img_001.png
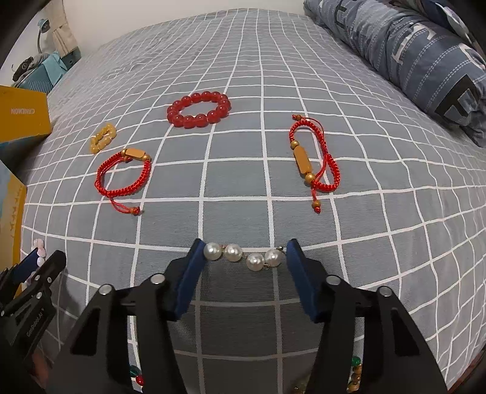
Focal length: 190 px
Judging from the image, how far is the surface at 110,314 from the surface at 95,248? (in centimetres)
About 9.6 cm, straight-line.
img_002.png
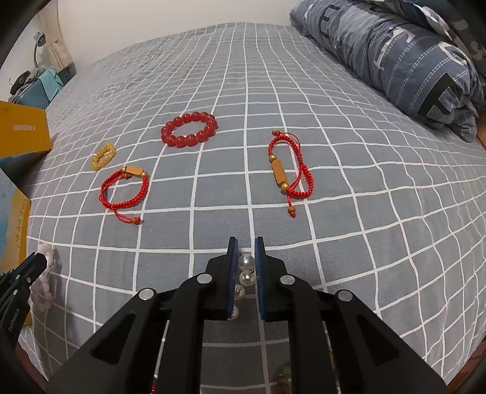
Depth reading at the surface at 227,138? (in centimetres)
Around 20.9 cm.
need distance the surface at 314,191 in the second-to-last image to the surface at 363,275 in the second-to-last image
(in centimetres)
Just about 7.3 cm.
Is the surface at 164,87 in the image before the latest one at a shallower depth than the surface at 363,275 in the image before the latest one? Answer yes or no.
no
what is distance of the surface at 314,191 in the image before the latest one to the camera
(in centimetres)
Estimated at 13.5 cm.
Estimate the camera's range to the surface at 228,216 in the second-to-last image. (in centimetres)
Close to 12.8 cm.
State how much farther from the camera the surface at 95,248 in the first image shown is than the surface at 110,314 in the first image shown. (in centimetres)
Looks like 6.5 cm.
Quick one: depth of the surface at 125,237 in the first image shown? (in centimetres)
11.7 cm, roughly.
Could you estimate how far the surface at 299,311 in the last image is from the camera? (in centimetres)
I'd estimate 5.5 cm.
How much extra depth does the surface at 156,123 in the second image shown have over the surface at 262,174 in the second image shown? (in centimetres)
That's about 6.6 cm.
